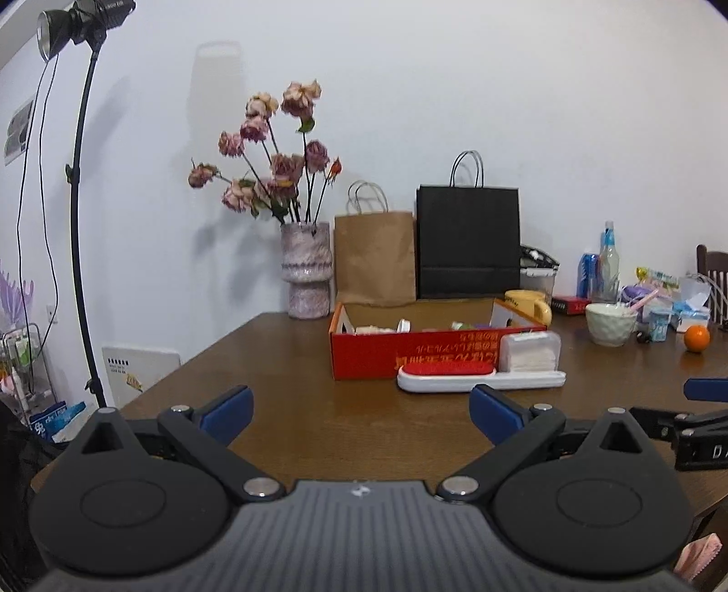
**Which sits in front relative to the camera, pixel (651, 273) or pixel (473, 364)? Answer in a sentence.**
Pixel (473, 364) is the nearer one.

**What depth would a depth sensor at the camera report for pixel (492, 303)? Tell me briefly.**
Approximately 67.8 cm.

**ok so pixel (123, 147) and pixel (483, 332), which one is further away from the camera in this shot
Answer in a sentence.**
Pixel (123, 147) is further away.

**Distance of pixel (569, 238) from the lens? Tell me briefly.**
About 84.7 cm.

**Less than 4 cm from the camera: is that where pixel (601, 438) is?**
nope

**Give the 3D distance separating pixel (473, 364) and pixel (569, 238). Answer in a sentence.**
I'd say 66.9 cm.

